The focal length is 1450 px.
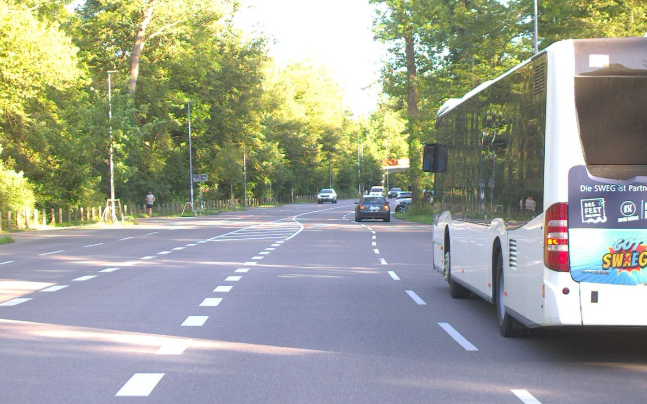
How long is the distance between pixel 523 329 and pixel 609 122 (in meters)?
3.88

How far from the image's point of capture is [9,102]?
5945 centimetres

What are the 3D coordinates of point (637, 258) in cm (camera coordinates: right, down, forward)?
(251, 45, 1154)

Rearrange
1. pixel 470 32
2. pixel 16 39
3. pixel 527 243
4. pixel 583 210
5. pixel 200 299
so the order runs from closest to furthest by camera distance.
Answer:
pixel 583 210
pixel 527 243
pixel 200 299
pixel 16 39
pixel 470 32

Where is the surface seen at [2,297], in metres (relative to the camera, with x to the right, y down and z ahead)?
(-4.67, 1.39, 21.06)

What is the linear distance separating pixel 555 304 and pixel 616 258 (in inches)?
43.1

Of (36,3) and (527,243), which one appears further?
(36,3)

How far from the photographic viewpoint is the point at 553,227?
12496 millimetres

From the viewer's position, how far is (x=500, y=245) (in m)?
16.2

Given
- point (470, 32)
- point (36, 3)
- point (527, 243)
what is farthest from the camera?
point (470, 32)

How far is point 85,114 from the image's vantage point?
77.1 metres

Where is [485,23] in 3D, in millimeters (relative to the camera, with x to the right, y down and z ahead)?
(8581, -9436, 76928)

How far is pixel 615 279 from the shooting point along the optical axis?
11.5 m

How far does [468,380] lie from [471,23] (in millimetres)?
65512

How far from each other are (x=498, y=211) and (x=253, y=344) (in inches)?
144

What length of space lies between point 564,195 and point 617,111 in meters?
0.86

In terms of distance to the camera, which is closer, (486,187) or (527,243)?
(527,243)

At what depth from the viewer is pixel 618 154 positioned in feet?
37.8

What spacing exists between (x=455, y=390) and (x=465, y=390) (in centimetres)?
12

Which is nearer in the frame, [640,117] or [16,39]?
[640,117]

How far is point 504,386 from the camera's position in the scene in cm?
1165

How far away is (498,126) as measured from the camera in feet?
54.9

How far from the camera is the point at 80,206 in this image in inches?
2976
